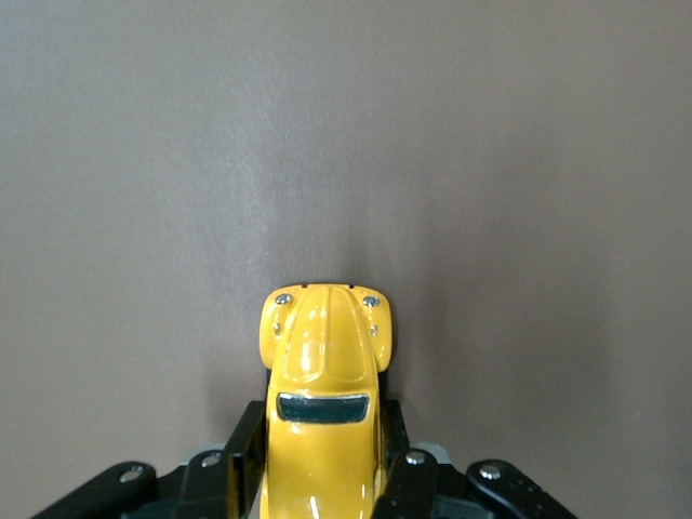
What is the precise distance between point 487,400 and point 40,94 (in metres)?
0.201

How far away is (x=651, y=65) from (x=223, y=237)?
170 mm

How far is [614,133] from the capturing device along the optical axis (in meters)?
0.153

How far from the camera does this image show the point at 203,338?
0.156 m

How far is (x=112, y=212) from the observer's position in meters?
0.155

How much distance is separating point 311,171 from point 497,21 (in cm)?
8.8

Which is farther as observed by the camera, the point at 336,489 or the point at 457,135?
the point at 457,135

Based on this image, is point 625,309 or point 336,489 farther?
point 625,309

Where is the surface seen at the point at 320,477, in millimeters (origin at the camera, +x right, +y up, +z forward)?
(-9, -63, 124)

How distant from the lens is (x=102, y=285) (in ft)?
0.511

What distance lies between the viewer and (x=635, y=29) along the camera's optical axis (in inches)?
5.99

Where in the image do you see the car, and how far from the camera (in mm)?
(324, 401), 126 mm

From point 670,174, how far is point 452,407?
118 mm

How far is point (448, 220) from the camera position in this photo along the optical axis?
15.5 cm

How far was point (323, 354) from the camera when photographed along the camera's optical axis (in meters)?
0.128

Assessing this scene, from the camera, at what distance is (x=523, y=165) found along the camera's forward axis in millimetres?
154

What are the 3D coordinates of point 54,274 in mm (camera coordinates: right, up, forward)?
(-111, -4, 156)
